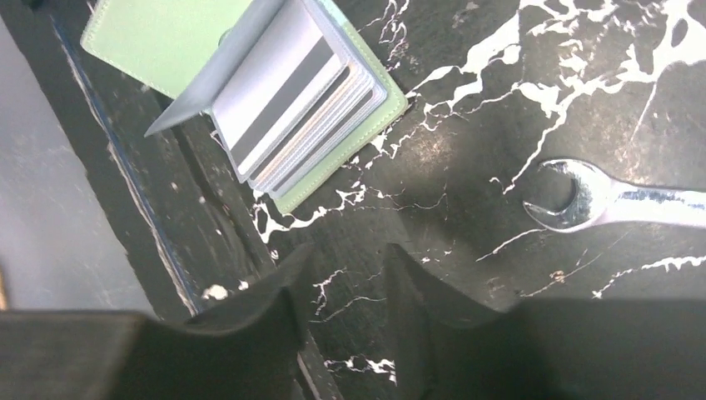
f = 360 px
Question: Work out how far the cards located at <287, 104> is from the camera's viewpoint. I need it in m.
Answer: 0.191

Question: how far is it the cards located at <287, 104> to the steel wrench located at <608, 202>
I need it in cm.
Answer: 15.9

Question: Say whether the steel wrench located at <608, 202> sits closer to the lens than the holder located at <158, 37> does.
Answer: yes

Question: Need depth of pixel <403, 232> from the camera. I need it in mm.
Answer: 206

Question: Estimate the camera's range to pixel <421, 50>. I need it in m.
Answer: 0.179

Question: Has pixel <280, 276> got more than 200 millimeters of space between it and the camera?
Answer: no

